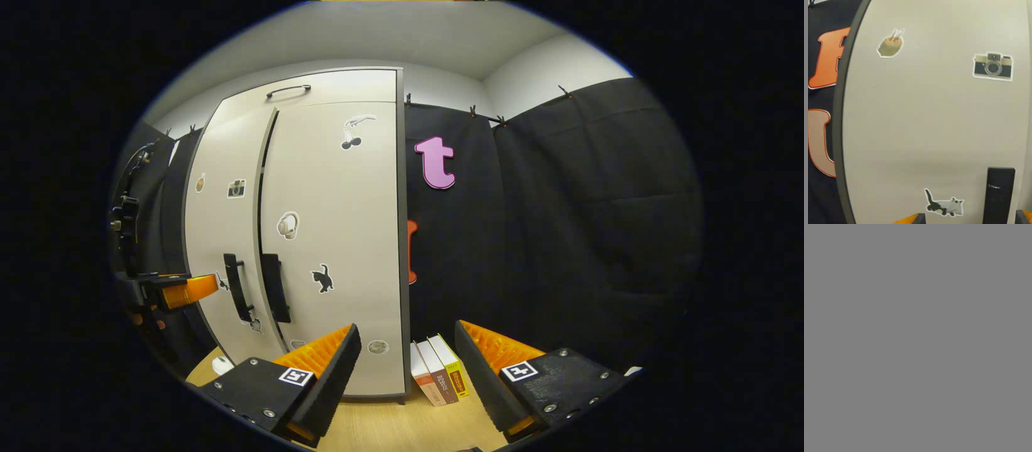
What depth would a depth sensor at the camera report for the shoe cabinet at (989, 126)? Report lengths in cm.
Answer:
22.4
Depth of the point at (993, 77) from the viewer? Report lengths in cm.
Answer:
22.7
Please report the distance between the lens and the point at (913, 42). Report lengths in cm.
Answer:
25.0
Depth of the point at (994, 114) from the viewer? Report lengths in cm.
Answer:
22.4
